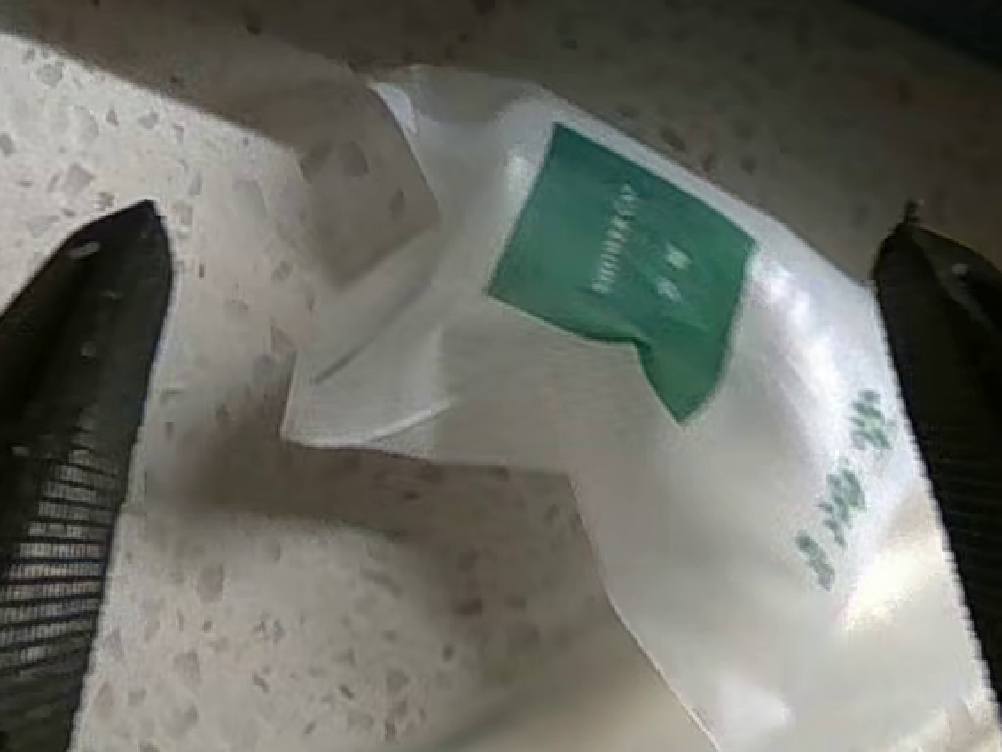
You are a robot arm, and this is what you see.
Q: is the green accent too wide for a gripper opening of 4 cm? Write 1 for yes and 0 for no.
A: 0
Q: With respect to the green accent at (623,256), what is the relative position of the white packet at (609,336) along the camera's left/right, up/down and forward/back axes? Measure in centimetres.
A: 0.2 cm to the left, 0.8 cm down and 0.2 cm back
